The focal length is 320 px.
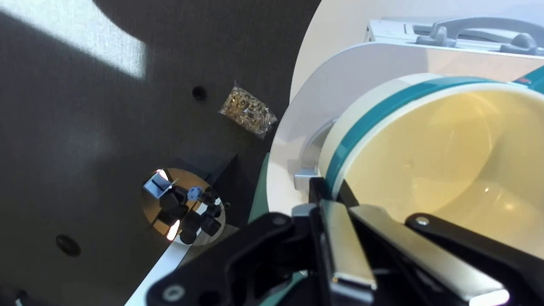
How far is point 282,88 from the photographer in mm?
1536

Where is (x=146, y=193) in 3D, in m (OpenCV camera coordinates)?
(-0.608, 0.198, 1.541)

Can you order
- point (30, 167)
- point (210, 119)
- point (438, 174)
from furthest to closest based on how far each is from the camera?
1. point (30, 167)
2. point (210, 119)
3. point (438, 174)

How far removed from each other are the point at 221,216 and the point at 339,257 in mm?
1507

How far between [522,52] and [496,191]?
0.165 metres

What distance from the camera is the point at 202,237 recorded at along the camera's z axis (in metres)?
1.635

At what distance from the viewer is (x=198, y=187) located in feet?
4.859

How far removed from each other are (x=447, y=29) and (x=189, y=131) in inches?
61.62

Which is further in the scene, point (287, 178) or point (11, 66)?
point (11, 66)

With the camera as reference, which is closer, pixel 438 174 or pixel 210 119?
pixel 438 174

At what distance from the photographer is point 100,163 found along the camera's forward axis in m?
2.029

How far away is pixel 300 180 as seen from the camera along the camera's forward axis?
0.316 meters

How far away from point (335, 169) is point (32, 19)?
2176 millimetres

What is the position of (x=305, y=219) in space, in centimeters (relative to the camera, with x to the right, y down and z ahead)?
(1.3, 2.7, 12.9)

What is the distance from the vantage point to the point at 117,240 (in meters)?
2.300

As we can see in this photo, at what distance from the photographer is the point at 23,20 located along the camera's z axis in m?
1.737

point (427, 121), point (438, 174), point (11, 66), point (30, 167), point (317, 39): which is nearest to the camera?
point (427, 121)

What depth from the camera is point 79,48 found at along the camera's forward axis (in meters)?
1.724

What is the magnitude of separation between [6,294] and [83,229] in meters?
1.550

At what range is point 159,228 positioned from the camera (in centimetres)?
157.7

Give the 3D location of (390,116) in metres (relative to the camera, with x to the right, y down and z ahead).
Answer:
(0.051, -0.015, 0.136)

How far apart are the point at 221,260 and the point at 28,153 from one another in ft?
8.599

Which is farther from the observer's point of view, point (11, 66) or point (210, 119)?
point (11, 66)
